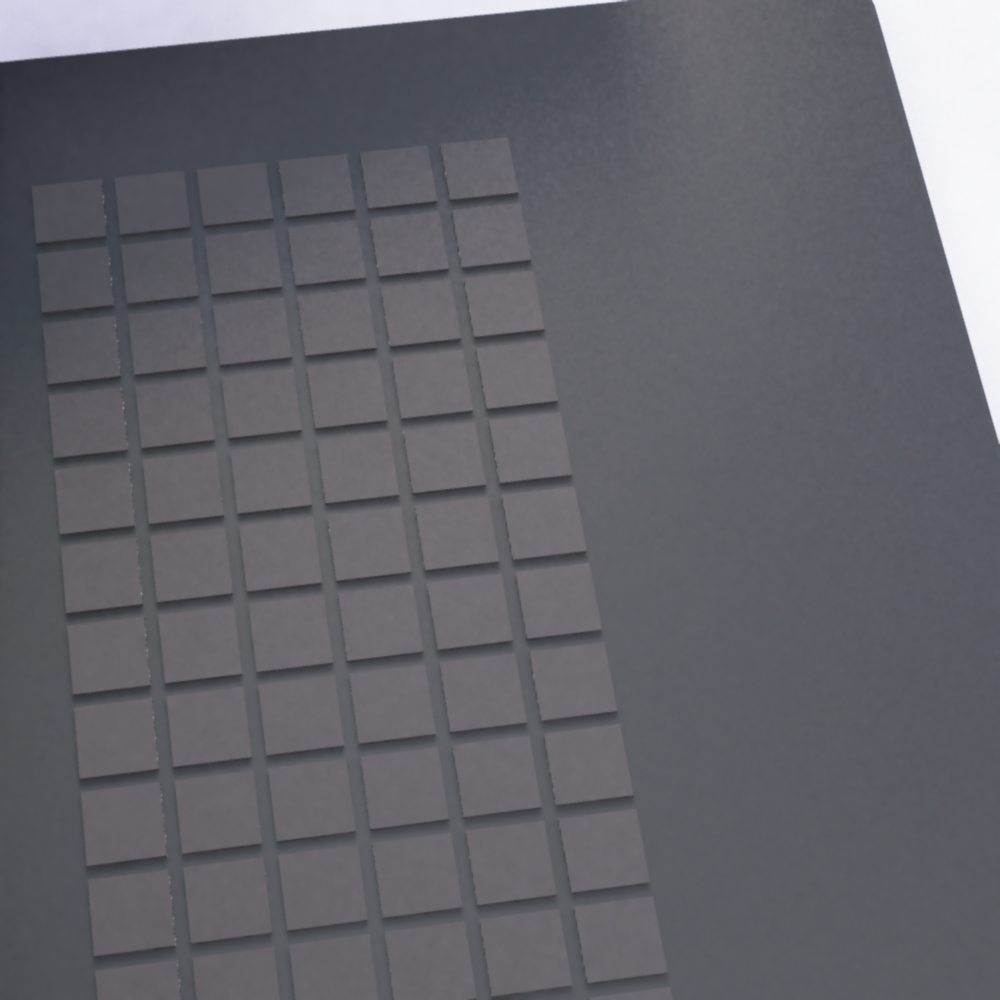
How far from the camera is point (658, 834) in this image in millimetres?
531

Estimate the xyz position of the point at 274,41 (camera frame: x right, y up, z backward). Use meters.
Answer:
(-0.054, 0.110, -0.628)

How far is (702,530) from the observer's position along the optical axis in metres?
0.566

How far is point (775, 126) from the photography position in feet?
2.035

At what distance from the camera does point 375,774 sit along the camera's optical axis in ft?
1.754

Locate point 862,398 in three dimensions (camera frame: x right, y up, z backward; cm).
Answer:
(8.1, 2.3, -58.4)

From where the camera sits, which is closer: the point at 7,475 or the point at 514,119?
the point at 7,475

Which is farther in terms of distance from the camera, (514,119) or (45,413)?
(514,119)

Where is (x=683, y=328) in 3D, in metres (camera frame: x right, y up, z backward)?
(0.041, 0.039, -0.591)

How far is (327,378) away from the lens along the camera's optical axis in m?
0.581

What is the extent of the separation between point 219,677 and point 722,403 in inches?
5.04

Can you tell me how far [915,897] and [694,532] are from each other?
0.304 feet

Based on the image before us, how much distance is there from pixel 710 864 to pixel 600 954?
0.098 feet

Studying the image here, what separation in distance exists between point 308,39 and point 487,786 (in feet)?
0.650

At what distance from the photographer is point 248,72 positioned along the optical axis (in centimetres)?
62.3

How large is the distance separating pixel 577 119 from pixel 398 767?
6.76 inches

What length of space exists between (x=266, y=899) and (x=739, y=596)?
0.393ft

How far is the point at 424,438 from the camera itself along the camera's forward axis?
0.574 metres

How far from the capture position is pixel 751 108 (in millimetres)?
623

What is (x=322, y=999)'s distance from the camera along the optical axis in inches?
20.12
